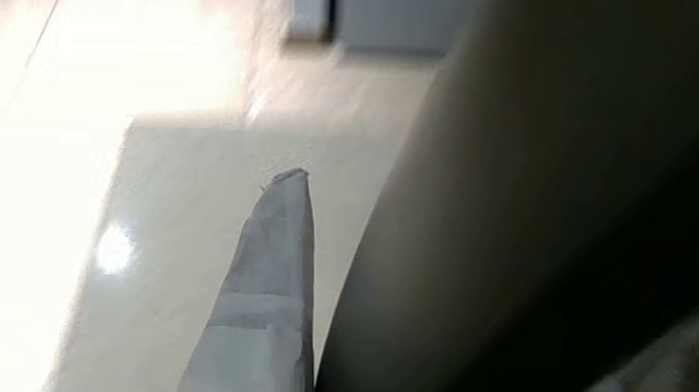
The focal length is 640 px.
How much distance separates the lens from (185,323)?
0.336 m

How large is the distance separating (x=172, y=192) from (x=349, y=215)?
11.1 cm

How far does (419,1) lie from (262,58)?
0.623 meters

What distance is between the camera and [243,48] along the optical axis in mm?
1880

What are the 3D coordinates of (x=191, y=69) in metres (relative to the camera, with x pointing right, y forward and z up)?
(-0.452, 1.808, 0.358)

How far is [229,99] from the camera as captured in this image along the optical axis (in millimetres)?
1732

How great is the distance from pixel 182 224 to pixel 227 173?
0.164ft

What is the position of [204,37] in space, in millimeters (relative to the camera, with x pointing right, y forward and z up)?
(-438, 1908, 473)

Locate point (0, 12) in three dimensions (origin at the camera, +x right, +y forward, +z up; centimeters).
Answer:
(-108.5, 194.5, 57.1)

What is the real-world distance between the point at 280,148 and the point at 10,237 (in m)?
1.196

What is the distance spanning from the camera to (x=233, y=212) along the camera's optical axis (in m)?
0.390

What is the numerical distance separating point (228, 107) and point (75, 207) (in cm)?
48.5

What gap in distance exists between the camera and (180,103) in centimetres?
170.8

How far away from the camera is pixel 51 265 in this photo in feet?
4.400

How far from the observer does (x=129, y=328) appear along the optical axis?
33.0 cm

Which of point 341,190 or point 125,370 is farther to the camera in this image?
point 341,190

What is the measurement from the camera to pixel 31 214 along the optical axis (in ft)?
4.683

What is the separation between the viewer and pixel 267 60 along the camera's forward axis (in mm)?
1850

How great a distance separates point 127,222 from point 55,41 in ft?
5.634
